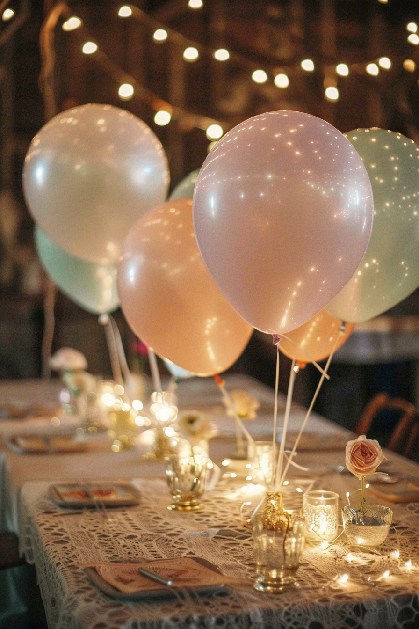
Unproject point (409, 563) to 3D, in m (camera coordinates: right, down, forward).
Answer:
(0.38, 0.47, 1.42)

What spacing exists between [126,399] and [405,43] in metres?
4.98

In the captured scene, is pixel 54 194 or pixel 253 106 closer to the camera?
pixel 54 194

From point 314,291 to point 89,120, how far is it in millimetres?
1269

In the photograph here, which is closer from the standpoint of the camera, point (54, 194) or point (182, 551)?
point (182, 551)

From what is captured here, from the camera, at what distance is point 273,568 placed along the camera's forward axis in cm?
133

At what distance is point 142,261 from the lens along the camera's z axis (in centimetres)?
185

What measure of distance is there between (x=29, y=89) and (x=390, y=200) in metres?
4.99

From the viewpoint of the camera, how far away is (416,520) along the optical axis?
1713 mm

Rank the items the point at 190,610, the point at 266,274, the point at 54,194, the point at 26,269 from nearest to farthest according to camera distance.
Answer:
1. the point at 190,610
2. the point at 266,274
3. the point at 54,194
4. the point at 26,269

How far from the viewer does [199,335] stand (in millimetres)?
1848

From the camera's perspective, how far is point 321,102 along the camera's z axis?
6.30 metres

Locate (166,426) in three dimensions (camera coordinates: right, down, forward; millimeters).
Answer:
(-148, 383, 2576)

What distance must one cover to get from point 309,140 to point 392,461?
47.4 inches

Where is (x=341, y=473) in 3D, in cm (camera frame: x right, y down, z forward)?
(37, 44, 210)

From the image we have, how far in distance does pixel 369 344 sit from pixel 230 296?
413 centimetres

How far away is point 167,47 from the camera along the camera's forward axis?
6.40m

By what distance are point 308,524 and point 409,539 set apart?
22 cm

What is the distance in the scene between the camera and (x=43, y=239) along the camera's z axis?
11.2ft

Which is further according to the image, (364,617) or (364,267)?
(364,267)

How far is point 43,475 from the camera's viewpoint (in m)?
2.09

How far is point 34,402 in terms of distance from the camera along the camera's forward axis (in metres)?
3.42

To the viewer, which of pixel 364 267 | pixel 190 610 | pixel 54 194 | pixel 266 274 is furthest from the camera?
pixel 54 194
